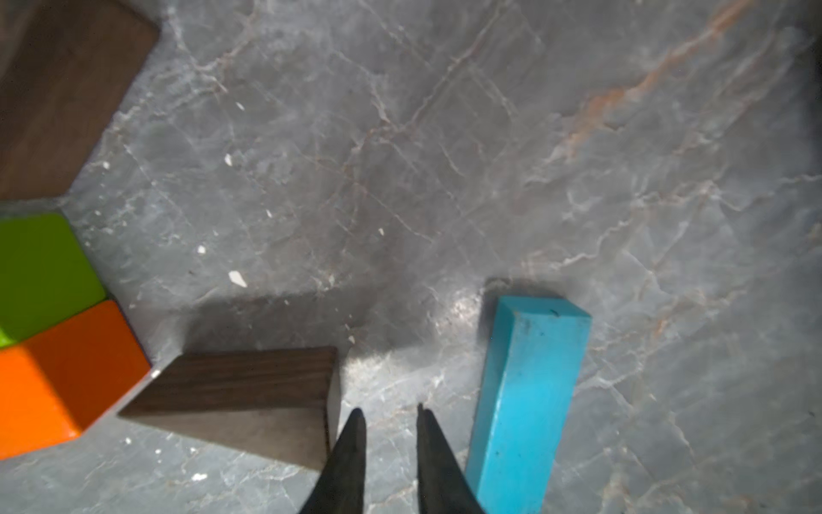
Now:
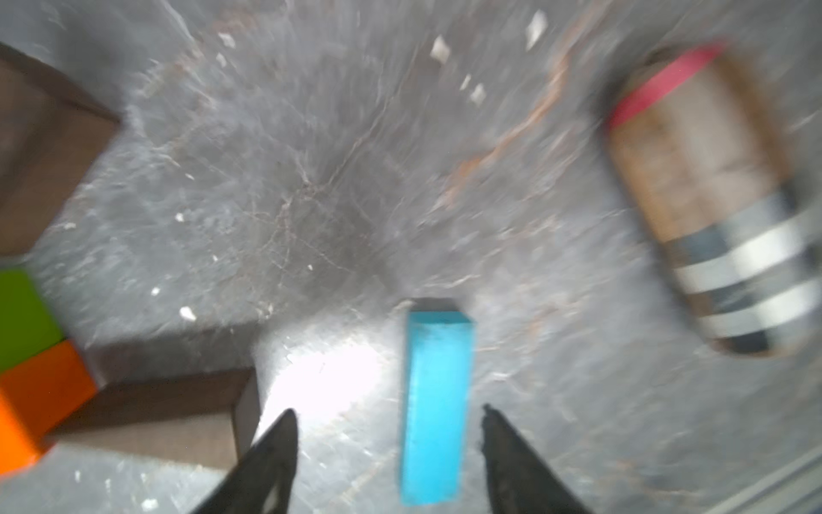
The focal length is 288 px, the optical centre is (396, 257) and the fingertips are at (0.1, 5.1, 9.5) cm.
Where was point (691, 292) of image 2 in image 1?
out of view
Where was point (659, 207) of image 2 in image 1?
out of view
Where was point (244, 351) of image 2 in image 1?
[299, 327]
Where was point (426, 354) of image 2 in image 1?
[522, 351]
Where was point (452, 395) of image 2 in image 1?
[551, 405]
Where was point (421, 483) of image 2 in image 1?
[499, 499]
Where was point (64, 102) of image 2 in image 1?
out of view
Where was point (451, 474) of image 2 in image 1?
[537, 493]
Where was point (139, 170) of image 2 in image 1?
[182, 97]
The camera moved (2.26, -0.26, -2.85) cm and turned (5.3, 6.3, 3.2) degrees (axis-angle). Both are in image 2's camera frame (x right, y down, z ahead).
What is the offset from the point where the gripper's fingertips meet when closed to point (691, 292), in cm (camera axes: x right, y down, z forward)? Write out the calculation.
Same point in image 1: out of view, so can't triangulate
Depth by eye ~ 15.2 cm
Right of the camera ~ 15.6 cm
Down from the camera ~ 1.7 cm
Offset = (right, down, depth) - fingertips = (15.6, 1.7, 15.2) - (0.1, 5.1, 9.5) = (15.5, -3.4, 5.7) cm
Is that point where the fingertips would close? no
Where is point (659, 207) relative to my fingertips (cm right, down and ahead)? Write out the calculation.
Same point in image 1: out of view, so can't triangulate
Depth by eye ~ 14.1 cm
Right of the camera ~ 13.0 cm
Down from the camera ~ -2.3 cm
Offset = (right, down, depth) - fingertips = (13.0, -2.3, 14.1) - (0.1, 5.1, 9.5) = (12.9, -7.4, 4.6) cm
Is that point where the fingertips would close? no
